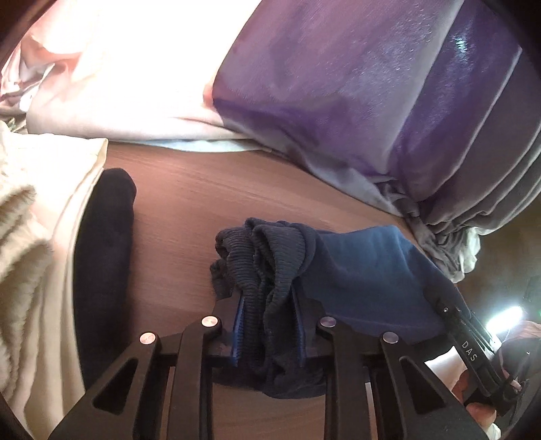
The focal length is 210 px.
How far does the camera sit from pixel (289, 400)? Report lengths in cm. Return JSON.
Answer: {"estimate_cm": 13.2}
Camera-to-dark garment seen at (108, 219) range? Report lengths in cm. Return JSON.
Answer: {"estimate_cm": 11.1}
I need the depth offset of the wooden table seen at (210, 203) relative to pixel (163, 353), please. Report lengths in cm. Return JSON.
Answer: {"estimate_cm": 15.3}
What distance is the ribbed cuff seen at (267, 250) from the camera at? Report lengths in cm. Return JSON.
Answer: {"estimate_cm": 10.5}
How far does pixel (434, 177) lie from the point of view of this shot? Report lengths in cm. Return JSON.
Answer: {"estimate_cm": 30.5}
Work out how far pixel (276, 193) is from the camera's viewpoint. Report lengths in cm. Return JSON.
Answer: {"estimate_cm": 27.1}
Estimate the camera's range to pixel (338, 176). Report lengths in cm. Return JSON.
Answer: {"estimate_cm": 34.1}
